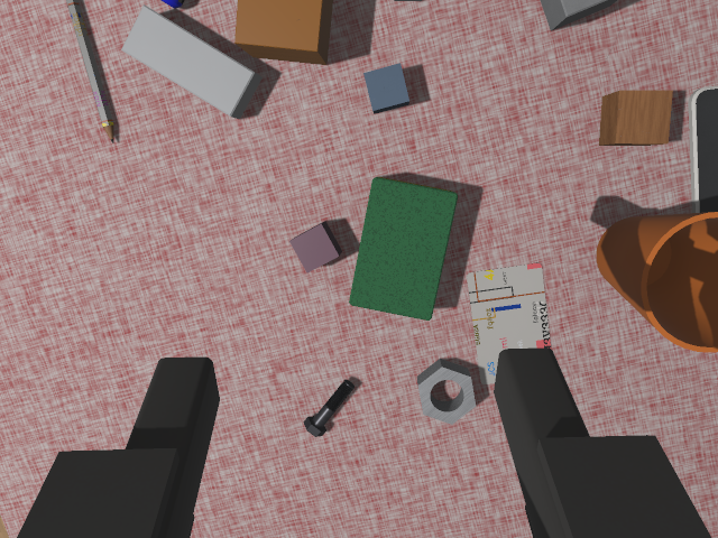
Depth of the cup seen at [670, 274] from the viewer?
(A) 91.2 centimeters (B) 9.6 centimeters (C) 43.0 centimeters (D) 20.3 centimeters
C
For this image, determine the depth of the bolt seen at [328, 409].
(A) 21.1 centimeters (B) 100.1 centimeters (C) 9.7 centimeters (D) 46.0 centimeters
D
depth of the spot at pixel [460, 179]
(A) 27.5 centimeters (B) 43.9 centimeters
B
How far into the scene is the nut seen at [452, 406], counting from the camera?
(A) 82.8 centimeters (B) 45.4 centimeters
B
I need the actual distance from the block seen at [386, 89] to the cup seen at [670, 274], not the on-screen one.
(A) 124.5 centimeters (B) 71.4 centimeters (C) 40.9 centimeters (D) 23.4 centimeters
D
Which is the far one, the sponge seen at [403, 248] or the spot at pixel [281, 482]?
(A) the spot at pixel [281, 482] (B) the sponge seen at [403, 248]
A
